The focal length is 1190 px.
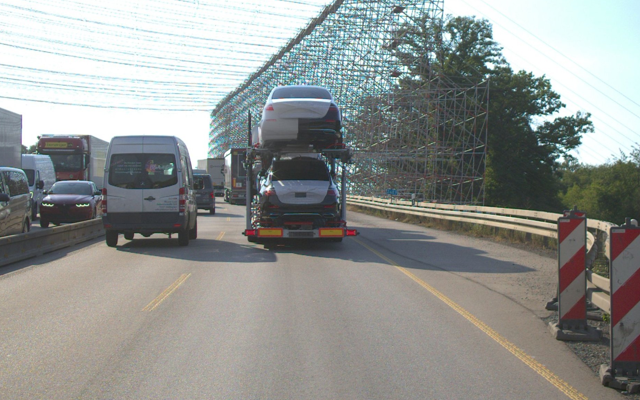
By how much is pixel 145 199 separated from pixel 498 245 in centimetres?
874

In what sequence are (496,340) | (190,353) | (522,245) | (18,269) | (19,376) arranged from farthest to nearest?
(522,245) → (18,269) → (496,340) → (190,353) → (19,376)

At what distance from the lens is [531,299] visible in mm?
15801

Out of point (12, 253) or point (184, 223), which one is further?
point (184, 223)

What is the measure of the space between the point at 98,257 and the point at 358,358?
14356 millimetres

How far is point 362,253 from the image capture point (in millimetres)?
25946

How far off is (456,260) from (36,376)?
15322 mm

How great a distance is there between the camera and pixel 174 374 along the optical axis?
927 cm

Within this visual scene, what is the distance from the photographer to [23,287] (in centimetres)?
1713

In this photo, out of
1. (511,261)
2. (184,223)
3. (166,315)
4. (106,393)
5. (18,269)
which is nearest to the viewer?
(106,393)

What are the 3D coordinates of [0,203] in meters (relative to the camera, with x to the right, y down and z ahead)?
(-6.51, 0.07, 24.08)

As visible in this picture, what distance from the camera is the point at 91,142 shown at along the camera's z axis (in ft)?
196

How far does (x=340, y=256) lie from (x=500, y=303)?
9.41 meters

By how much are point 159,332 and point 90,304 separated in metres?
2.96

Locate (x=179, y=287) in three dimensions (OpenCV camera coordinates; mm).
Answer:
(-2015, 1244, 16973)

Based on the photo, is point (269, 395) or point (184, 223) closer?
point (269, 395)

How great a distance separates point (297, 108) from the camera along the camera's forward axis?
26176mm

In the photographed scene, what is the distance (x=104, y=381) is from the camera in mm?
8984

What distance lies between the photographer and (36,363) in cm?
1005

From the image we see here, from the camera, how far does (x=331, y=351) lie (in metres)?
10.8

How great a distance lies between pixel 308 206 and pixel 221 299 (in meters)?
10.6

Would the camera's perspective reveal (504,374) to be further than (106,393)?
Yes

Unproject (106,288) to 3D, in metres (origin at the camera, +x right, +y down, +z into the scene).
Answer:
(-3.05, 1.25, 16.96)
